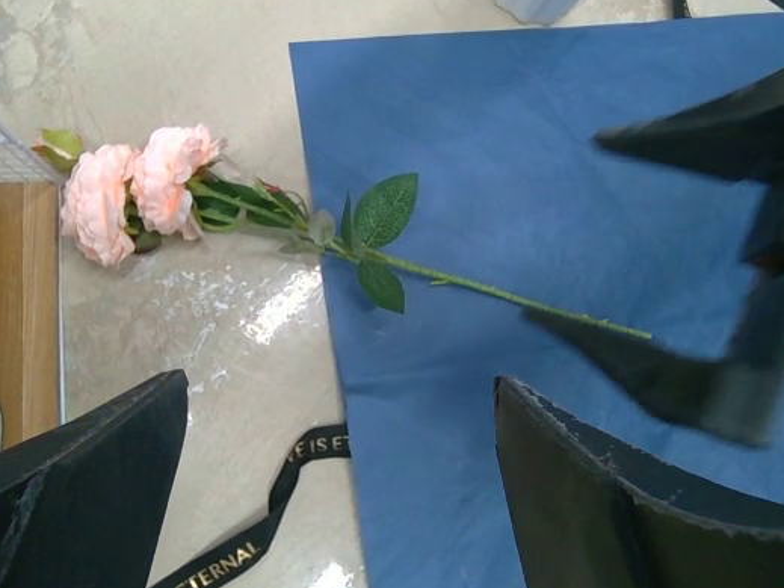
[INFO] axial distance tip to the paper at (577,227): 27.3 cm
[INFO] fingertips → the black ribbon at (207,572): 30.3 cm
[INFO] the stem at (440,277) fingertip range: 30.5 cm
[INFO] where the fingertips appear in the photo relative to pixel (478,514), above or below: above
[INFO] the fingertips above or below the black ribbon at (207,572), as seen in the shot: above
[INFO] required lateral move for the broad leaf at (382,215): right
